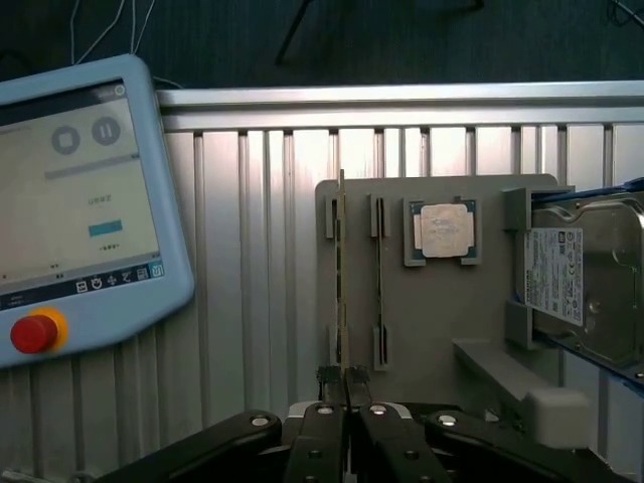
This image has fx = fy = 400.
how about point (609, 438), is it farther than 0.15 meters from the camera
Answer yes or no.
Yes.
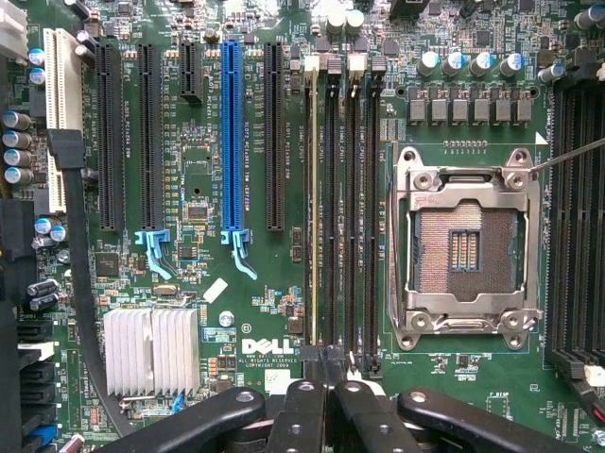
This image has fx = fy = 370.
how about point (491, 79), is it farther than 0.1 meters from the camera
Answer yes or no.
Yes.
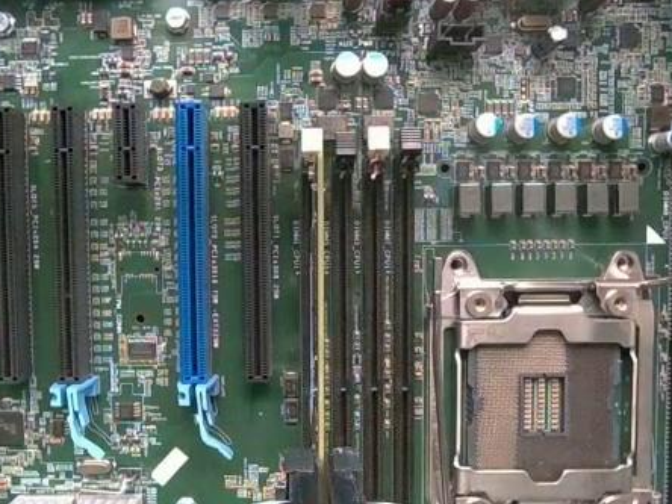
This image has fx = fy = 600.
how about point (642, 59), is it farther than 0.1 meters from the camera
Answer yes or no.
Yes.
